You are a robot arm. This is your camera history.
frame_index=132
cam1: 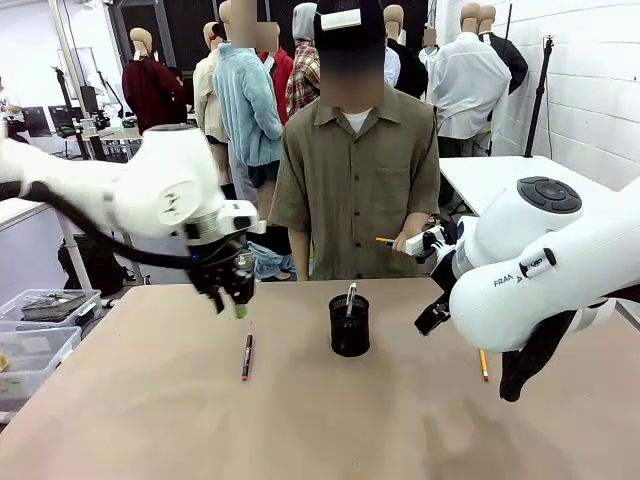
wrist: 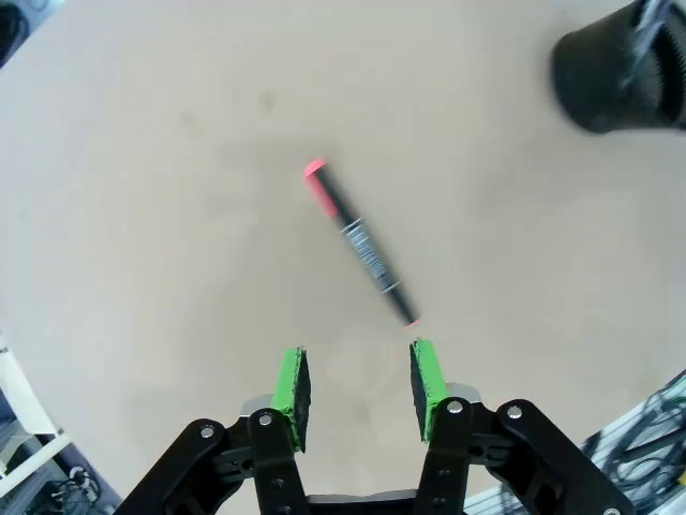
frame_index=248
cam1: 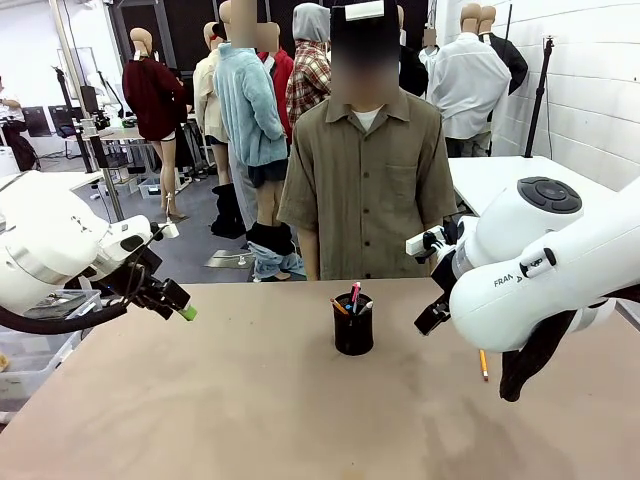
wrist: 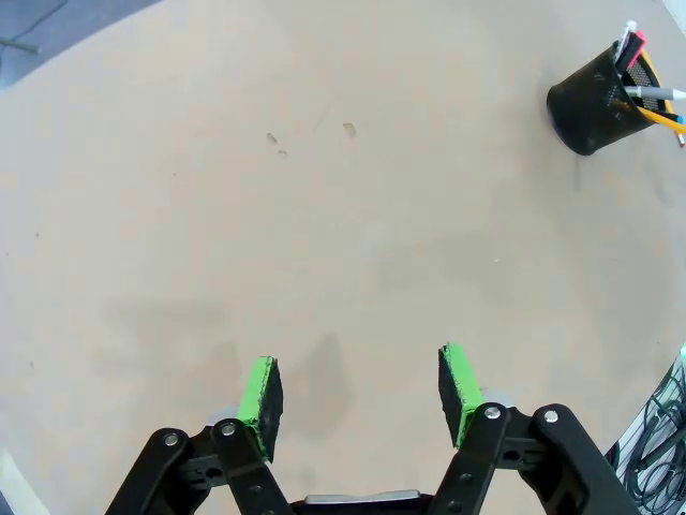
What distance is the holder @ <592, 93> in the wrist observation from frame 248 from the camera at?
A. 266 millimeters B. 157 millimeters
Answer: A.
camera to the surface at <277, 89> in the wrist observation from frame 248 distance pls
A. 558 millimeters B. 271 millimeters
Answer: B.
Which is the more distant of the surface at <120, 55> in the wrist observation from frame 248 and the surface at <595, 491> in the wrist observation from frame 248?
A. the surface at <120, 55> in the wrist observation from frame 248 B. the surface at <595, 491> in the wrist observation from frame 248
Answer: A.
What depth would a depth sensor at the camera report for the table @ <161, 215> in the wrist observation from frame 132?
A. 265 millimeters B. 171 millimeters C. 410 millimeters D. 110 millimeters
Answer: A.
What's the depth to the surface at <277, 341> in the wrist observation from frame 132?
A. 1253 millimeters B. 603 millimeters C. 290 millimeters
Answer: C.
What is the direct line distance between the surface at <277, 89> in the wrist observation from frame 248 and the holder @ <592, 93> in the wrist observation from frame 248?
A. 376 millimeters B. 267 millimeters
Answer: B.
